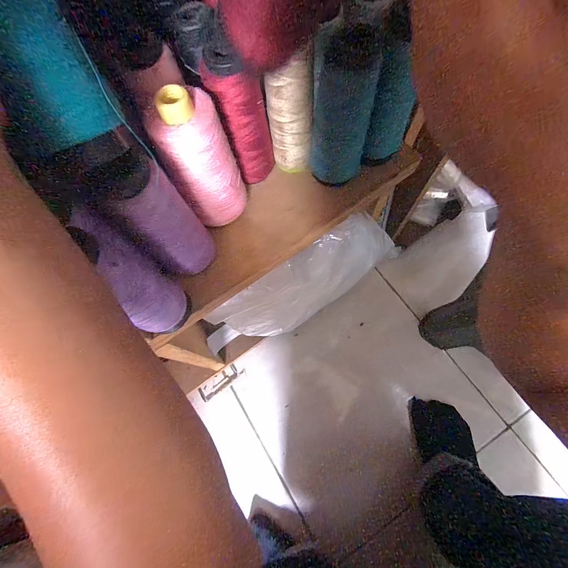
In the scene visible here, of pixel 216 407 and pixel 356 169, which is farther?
pixel 216 407

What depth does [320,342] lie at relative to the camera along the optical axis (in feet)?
1.911

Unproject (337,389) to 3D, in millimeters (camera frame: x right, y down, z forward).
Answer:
(111, 219, 565)

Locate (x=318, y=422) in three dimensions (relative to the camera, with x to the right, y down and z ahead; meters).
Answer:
(0.069, 0.276, 0.543)

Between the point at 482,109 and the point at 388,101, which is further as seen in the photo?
the point at 388,101

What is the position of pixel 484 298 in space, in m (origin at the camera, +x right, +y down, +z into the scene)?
(0.187, 0.014, 0.255)

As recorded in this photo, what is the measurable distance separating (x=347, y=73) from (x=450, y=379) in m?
0.529

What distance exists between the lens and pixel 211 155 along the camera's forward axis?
194 millimetres

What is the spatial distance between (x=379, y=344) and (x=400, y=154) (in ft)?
1.383

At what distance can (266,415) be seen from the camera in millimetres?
546

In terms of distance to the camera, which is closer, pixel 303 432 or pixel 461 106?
pixel 461 106

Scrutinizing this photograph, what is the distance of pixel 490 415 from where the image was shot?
18.68 inches

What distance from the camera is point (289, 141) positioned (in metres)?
0.250

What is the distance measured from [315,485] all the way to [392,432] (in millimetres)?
172

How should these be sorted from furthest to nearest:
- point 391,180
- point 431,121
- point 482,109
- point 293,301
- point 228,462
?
point 228,462 > point 293,301 > point 391,180 > point 431,121 > point 482,109

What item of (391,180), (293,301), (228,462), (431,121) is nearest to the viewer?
(431,121)

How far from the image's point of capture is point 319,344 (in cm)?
58.2

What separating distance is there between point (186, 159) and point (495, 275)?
271 mm

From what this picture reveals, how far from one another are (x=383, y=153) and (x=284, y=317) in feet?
0.790

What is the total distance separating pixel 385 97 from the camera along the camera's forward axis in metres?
0.222

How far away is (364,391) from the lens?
56.0 cm

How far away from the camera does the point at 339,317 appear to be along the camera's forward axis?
1.923 feet

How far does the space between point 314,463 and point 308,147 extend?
529 mm
